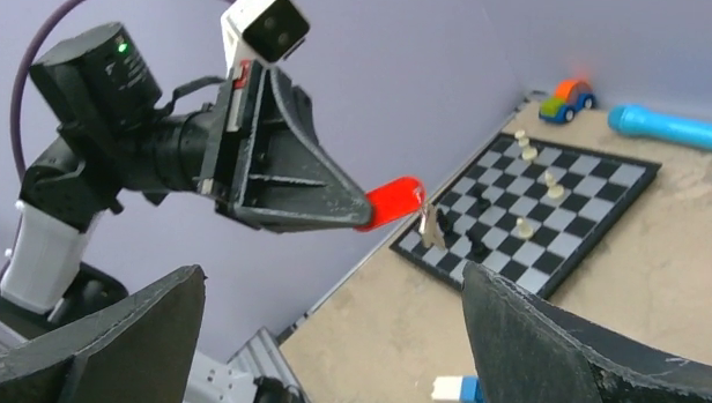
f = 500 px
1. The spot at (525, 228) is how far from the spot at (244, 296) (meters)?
0.524
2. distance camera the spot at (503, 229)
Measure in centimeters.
80.5
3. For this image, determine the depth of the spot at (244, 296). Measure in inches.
37.5
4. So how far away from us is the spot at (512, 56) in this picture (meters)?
1.046
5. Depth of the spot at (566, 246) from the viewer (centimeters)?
71.3
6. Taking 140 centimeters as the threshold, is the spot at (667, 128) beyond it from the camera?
no
